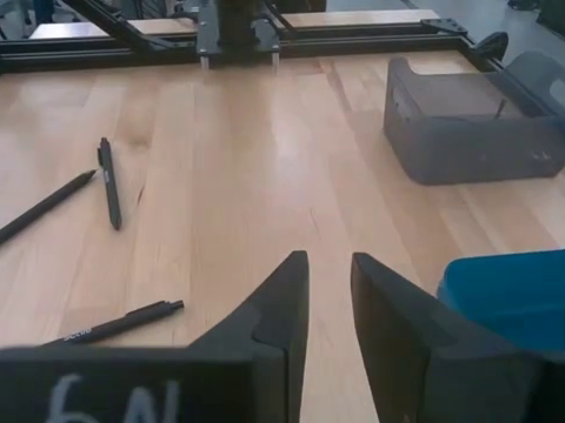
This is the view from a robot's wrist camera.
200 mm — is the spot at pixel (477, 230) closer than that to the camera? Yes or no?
no
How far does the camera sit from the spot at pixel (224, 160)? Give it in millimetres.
approximately 426 mm
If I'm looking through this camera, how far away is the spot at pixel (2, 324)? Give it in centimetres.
approximately 29.0 cm
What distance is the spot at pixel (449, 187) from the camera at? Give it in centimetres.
approximately 39.2 cm
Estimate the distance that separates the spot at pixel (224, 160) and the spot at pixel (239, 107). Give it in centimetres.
approximately 11.2 cm
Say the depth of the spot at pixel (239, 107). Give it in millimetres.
approximately 503 mm
